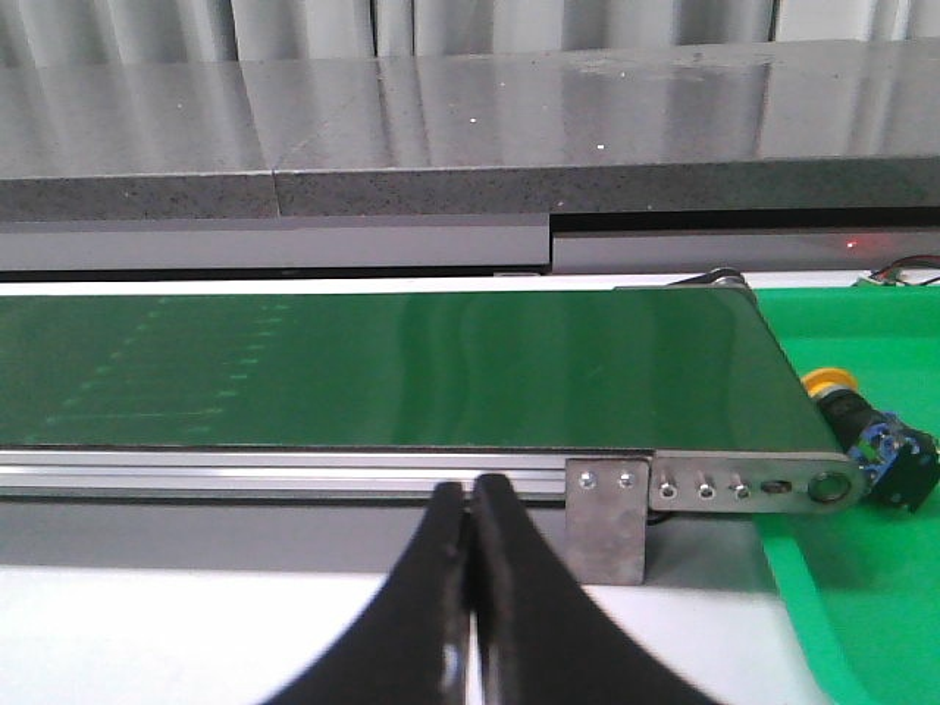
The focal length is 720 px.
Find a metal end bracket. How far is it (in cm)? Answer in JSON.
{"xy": [705, 485], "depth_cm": 28.7}
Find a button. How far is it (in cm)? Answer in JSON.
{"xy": [868, 431], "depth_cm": 34.6}
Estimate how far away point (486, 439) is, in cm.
30.3
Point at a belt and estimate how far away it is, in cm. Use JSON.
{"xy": [382, 366], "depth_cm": 35.9}
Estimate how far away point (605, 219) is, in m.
0.602
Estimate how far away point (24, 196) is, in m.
0.608
